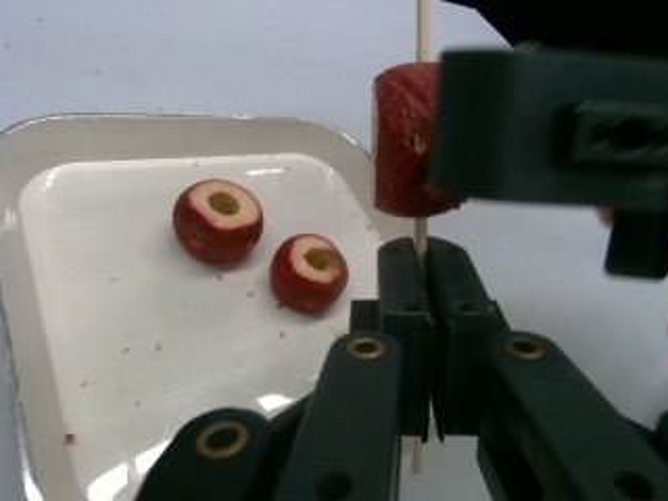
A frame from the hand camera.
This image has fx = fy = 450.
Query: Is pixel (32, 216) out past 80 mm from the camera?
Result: yes
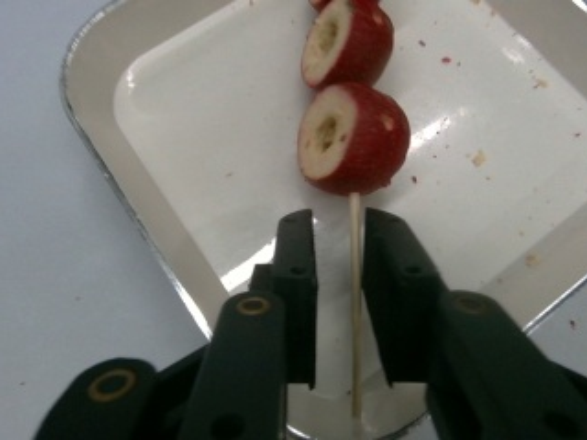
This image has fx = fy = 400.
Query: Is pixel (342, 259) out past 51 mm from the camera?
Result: yes
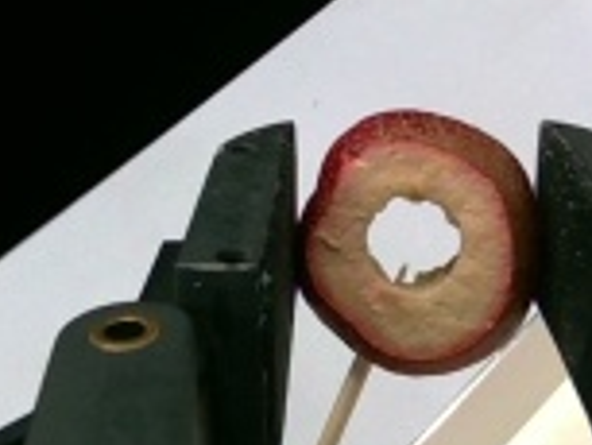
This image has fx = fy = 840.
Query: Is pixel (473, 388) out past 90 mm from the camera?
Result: yes
